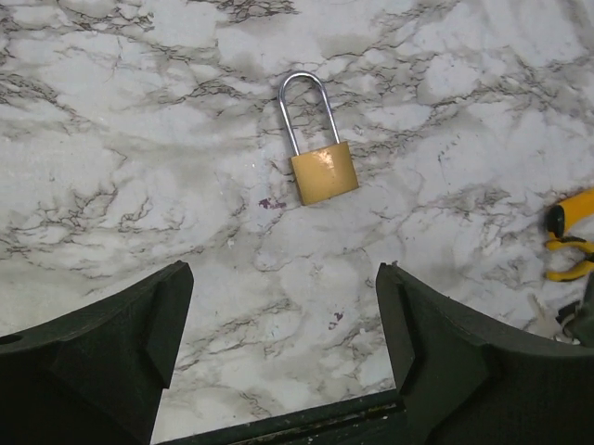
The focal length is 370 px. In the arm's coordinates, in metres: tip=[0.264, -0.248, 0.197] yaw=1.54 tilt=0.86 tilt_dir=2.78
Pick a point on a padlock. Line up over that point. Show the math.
Padlock: at (325, 171)
Going straight down, the gripper lands at: (219, 234)
Gap right in the picture: about 0.091 m
Gap up in the picture: about 0.055 m
Picture right, in the arm's axes = (cos(yaw), sin(yaw)) = (cos(1.54), sin(1.54)) = (0.031, 1.000)
Picture up, in the arm's axes = (-sin(yaw), cos(yaw)) = (-1.000, 0.031)
Move = gap right * picture right + gap up * picture up = 0.091 * (0.031, 1.000) + 0.055 * (-1.000, 0.031) = (-0.052, 0.093) m
Target = tip + move = (0.264, -0.248) + (-0.052, 0.093) = (0.212, -0.155) m
Length of the move = sqrt((-0.052)^2 + 0.093^2) = 0.107 m
Lined up before moving (within 0.02 m)? 0.107 >= 0.02, so no
